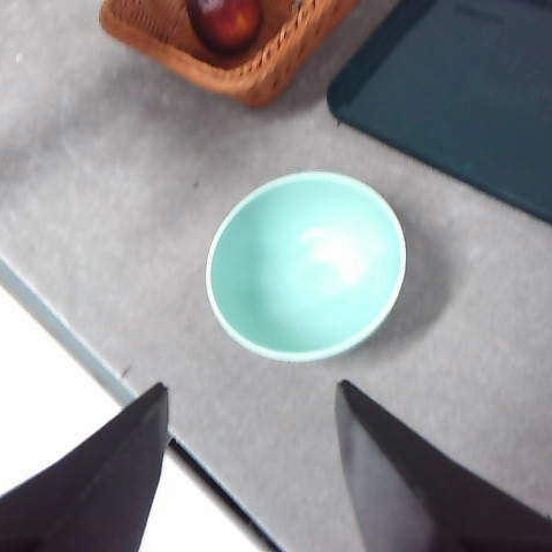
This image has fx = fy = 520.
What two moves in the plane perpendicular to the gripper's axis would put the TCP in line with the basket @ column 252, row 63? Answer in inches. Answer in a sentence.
To center the basket @ column 252, row 63 on the tool axis, the gripper moves 0.1 in right and 3.1 in up.
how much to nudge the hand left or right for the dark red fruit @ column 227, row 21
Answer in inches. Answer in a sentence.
In the left-right direction, the dark red fruit @ column 227, row 21 is displaced from the claw by 0.7 in left.
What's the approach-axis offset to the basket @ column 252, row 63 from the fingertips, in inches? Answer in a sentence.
Depth-wise, along the approach, the basket @ column 252, row 63 lies in front of the fingers by 11.5 in.
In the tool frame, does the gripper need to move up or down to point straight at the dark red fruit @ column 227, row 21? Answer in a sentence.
For pointing at the dark red fruit @ column 227, row 21, the required vertical shift in the gripper frame is up.
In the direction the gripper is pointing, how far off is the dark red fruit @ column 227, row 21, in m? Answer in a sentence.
Along the tool axis, the dark red fruit @ column 227, row 21 sits beyond the tool tip by 0.361 m.
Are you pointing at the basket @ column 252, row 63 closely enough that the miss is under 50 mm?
no
